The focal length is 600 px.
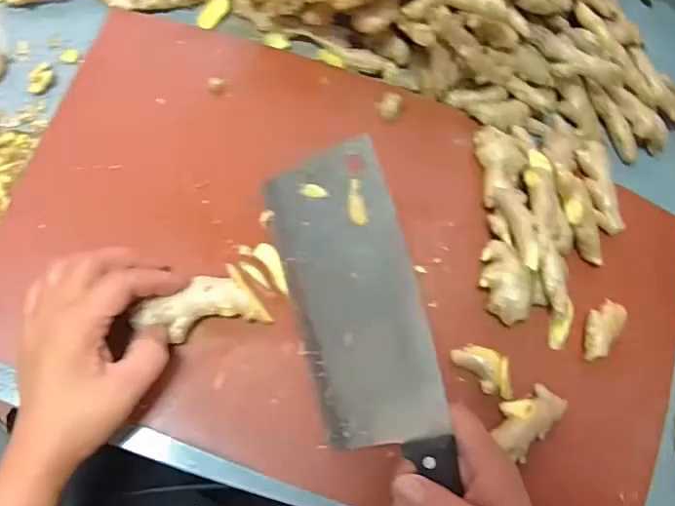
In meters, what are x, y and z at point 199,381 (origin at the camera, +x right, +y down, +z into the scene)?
(-0.085, 0.081, 0.364)

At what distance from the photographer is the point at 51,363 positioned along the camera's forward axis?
303 mm

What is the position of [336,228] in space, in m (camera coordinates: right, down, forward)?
(0.000, -0.014, 0.359)

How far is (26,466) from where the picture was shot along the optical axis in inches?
11.41

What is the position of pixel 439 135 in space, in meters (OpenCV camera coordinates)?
(0.082, -0.087, 0.450)

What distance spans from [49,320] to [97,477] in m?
0.199

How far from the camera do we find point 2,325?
355 millimetres

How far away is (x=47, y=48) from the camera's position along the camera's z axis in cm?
44.1

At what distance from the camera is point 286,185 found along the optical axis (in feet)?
1.221

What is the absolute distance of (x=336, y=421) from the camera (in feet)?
1.208

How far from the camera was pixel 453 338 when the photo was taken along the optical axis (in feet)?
1.315

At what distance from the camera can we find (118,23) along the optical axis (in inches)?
17.49

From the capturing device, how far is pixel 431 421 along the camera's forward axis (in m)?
0.335

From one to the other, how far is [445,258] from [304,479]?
0.581 feet
